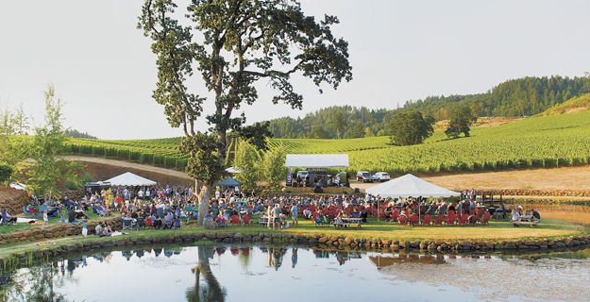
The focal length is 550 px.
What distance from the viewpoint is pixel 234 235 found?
24401 millimetres

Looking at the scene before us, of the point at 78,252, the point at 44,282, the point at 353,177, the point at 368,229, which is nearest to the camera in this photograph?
the point at 44,282

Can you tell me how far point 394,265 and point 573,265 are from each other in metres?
5.70

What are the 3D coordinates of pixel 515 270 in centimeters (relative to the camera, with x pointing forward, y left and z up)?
(1768, -696, -377)

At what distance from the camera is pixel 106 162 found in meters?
55.2

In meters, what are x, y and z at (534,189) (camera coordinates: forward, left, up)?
(53.13, -22.70, -3.61)

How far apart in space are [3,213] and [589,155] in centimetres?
5917

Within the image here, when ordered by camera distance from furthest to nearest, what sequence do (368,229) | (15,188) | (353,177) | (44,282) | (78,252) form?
(353,177), (15,188), (368,229), (78,252), (44,282)

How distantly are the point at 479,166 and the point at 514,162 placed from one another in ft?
12.5

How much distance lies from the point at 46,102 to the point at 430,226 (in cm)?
2155

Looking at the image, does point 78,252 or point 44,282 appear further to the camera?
point 78,252

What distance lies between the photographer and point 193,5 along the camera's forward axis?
2518 cm

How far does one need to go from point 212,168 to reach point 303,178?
1880 cm

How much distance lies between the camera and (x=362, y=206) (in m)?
29.3

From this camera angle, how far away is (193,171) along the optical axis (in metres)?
25.2

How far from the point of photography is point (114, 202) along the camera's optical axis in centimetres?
3170

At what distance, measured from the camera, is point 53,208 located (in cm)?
2677

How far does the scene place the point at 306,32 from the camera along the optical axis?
25.0 metres

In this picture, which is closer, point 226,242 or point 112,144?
point 226,242

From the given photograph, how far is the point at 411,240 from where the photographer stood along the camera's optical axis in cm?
2192

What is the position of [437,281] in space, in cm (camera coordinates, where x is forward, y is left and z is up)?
(1632, -417, -383)

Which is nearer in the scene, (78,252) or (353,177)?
(78,252)

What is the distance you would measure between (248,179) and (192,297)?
29796 millimetres
